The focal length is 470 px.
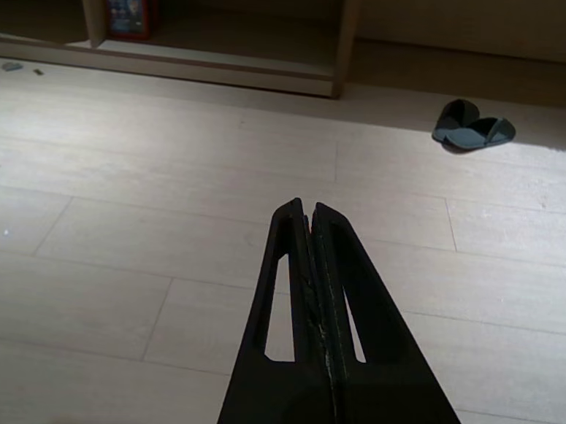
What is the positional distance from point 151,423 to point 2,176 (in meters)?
0.75

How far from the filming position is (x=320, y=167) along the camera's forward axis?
1267mm

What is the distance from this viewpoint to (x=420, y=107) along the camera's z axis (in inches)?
61.19

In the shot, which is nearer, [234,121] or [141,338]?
[141,338]

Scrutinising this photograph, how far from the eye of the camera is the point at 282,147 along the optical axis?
1317 millimetres

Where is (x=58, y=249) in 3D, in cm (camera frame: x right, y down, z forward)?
(-46.8, 7.8, 97.1)

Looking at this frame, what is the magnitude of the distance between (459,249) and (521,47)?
48.09 inches

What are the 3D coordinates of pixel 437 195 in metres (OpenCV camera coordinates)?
(0.392, -0.040, 1.214)

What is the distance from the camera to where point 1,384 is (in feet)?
2.42

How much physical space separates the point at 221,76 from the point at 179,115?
0.24 meters

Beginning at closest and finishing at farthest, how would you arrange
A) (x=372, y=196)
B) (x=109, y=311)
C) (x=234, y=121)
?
(x=109, y=311)
(x=372, y=196)
(x=234, y=121)

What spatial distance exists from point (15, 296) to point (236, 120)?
0.78m

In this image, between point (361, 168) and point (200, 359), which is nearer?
point (200, 359)

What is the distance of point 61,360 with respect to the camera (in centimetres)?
78.4

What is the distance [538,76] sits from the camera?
179.3cm

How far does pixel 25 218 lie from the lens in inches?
40.50

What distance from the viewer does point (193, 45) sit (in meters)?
1.60

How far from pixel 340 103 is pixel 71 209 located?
0.88 m

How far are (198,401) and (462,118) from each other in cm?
115.9

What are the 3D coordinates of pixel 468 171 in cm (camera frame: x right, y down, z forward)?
(50.8, -11.1, 131.0)

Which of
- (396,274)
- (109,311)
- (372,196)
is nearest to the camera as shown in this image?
(109,311)

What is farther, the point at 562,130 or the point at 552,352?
the point at 562,130

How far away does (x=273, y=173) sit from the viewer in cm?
122.6
